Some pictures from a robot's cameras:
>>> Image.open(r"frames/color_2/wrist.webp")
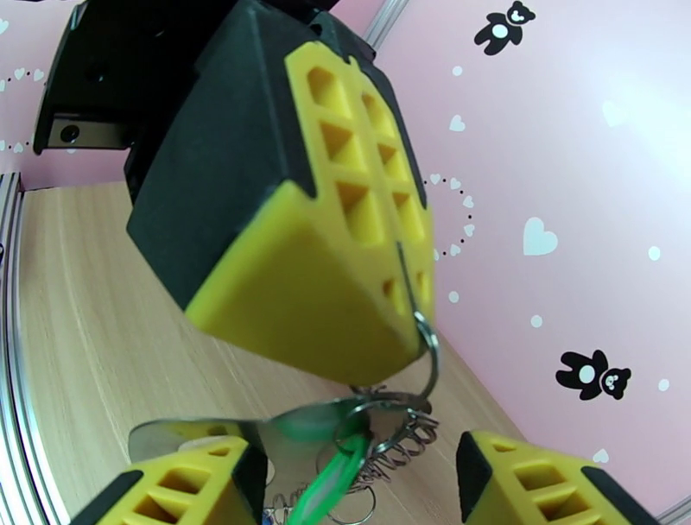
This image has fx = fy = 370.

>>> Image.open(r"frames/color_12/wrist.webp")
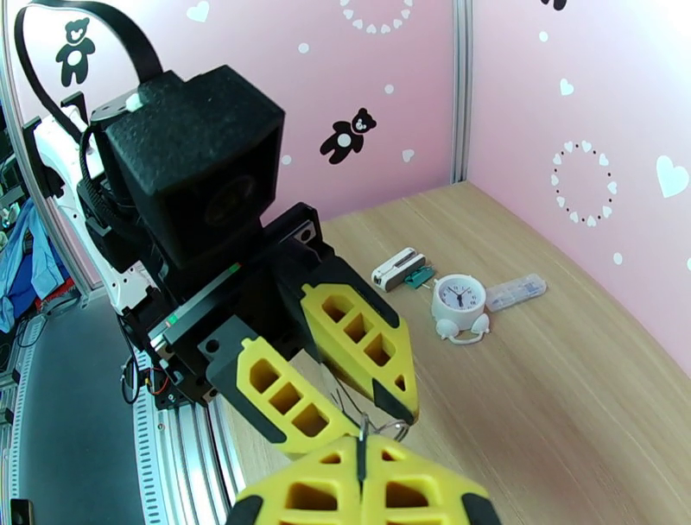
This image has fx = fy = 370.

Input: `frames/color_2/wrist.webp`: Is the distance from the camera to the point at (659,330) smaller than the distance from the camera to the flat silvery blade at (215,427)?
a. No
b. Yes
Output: a. No
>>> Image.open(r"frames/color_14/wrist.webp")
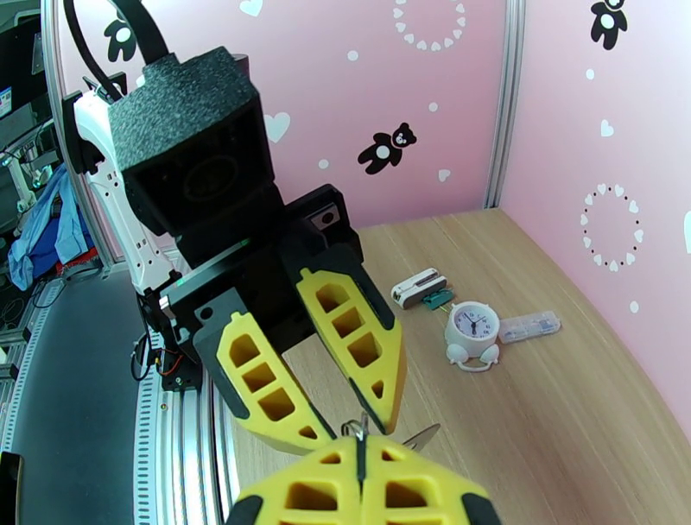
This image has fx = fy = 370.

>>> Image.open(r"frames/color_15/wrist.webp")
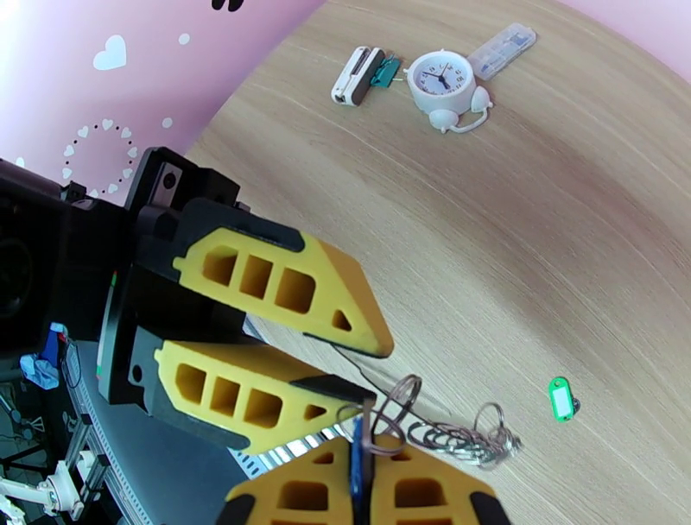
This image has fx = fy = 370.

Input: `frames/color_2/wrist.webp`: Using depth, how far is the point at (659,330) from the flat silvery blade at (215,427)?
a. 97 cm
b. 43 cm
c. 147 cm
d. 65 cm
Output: d. 65 cm
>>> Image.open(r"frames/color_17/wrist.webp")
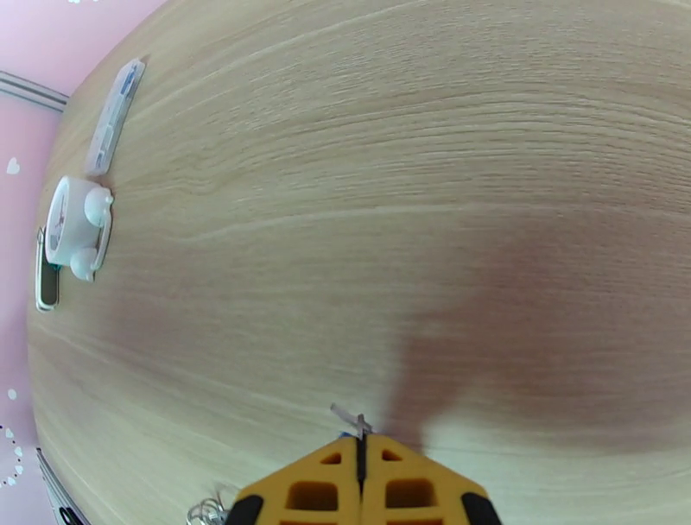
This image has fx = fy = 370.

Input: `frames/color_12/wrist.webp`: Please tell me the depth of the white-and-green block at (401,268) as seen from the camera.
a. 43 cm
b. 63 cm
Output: b. 63 cm
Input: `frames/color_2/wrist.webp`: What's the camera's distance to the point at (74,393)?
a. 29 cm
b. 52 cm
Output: a. 29 cm
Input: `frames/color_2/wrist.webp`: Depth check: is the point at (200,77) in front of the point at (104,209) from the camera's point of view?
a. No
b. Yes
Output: b. Yes
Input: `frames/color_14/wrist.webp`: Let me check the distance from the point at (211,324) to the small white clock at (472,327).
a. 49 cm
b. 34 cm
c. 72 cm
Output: a. 49 cm
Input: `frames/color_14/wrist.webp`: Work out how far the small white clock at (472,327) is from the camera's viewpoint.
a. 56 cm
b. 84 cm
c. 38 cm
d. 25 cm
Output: a. 56 cm
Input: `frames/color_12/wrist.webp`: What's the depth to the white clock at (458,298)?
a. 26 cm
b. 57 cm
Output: b. 57 cm
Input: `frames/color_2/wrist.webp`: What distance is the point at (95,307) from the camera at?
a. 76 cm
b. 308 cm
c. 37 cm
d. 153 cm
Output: c. 37 cm
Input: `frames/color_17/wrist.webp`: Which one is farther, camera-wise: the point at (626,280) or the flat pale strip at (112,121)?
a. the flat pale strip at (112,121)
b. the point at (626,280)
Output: a. the flat pale strip at (112,121)
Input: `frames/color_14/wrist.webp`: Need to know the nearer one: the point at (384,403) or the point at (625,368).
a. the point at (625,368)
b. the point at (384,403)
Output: b. the point at (384,403)
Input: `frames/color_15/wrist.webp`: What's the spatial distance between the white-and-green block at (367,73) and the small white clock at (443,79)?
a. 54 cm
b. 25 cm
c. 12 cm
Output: c. 12 cm
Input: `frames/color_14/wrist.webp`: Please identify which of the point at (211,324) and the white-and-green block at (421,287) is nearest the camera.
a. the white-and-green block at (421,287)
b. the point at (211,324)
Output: b. the point at (211,324)
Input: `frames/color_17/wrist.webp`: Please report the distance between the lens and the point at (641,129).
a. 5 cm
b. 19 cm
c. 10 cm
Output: c. 10 cm
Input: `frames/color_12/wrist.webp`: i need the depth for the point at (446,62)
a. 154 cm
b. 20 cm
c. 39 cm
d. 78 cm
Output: d. 78 cm
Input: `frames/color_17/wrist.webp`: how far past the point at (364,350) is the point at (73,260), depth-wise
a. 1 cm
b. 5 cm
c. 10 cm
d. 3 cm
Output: c. 10 cm
